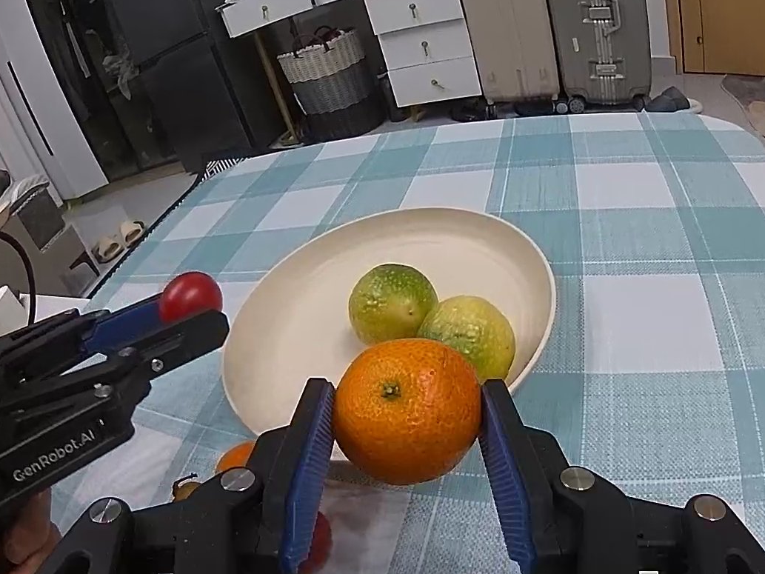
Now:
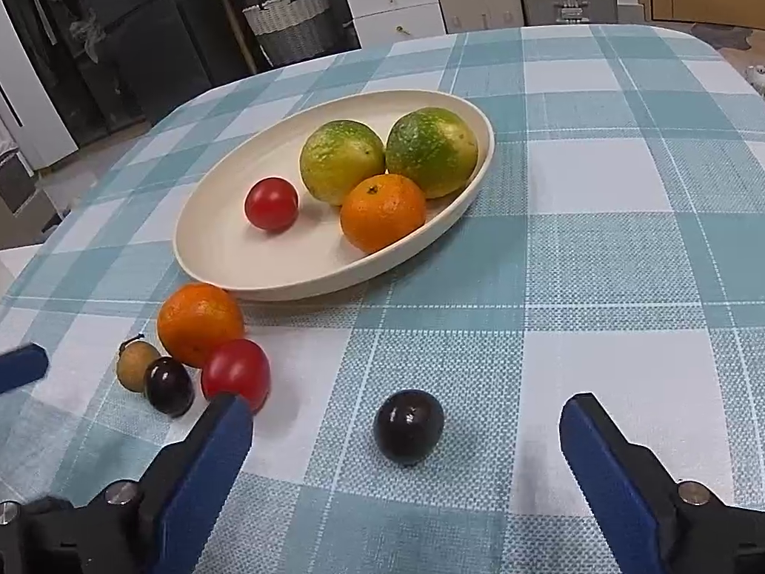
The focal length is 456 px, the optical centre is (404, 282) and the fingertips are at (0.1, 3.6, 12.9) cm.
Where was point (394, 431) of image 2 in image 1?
out of view
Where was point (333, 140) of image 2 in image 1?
[379, 293]
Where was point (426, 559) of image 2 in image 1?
out of view
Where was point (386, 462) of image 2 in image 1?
out of view
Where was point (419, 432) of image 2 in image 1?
out of view
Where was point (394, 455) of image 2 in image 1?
out of view
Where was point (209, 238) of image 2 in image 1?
[256, 368]
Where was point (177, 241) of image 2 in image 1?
[225, 375]
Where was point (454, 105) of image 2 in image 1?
[505, 240]
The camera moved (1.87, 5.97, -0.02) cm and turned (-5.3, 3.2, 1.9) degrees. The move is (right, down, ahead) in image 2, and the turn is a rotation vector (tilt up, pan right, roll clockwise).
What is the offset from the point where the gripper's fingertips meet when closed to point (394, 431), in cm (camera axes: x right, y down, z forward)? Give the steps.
In image 1: out of view, so can't triangulate
Depth by eye: about 14.7 cm
Right of the camera: about -0.3 cm
Down from the camera: about 5.0 cm
Offset = (right, down, depth) - fingertips = (-0.3, 5.0, 14.7) - (0.1, 3.6, 12.9) = (-0.4, 1.4, 1.8) cm
Is that point where the fingertips would close? maybe
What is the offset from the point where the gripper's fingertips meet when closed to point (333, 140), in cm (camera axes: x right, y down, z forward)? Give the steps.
In image 1: (379, 293)
Lens distortion: small
Without the rotation = (379, 293) rotated by (5.3, -3.2, -1.9) degrees = (353, 252)
Parallax in y = 252 - 140 = 112 px
Pixels from centre = 252 - 282 = -30 px
Depth = (focal length * move down - pixels from centre * move ahead) / parallax = (456 * 5.97 - (-30) * (-0.02)) / 112 = (2722.32 - 0.6) / 112 = 2721.72 / 112 = 24.3 cm
Right of the camera: about -4.0 cm
Down from the camera: about -7.9 cm
Offset = (right, down, depth) - fingertips = (-4.0, -7.9, 24.3) - (0.1, 3.6, 12.9) = (-4.1, -11.5, 11.4) cm
Is that point where the fingertips would close? no
